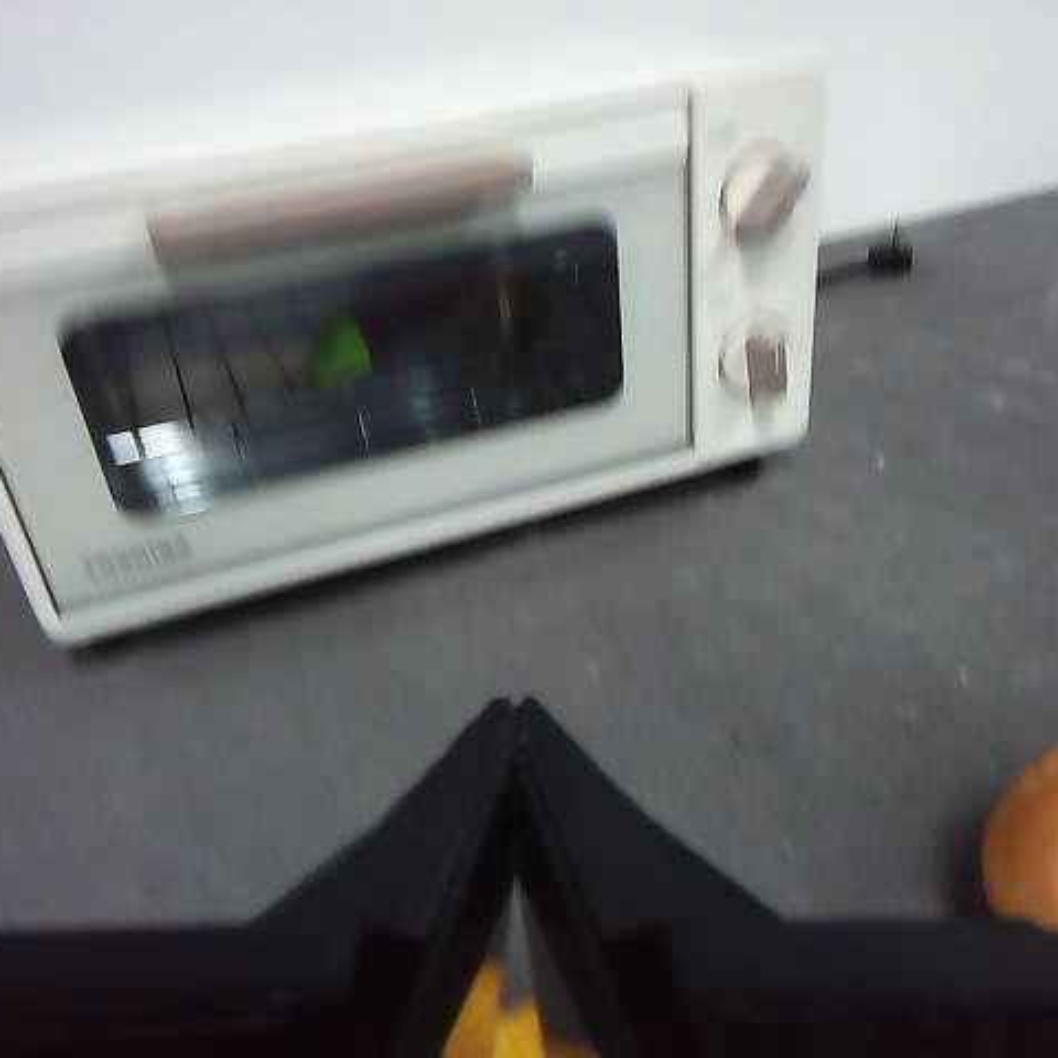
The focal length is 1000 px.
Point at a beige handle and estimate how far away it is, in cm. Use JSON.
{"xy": [444, 188], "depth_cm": 35.2}
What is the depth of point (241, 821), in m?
0.351
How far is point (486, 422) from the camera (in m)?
0.439
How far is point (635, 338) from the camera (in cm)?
44.4
